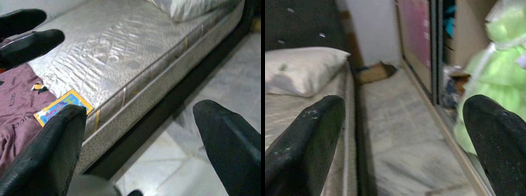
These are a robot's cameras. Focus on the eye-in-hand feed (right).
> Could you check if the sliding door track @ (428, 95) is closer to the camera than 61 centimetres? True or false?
False.
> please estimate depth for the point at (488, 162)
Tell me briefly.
Close to 8.0 centimetres.
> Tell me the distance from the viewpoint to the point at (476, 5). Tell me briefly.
I'd estimate 83.9 centimetres.
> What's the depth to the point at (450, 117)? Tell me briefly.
Estimated at 103.4 centimetres.
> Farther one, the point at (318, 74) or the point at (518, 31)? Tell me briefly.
The point at (318, 74) is farther.
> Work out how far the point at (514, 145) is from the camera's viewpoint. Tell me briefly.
6.4 centimetres.
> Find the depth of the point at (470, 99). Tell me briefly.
Approximately 9.8 centimetres.
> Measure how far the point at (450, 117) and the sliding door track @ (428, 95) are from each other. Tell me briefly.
Looks like 25.9 centimetres.
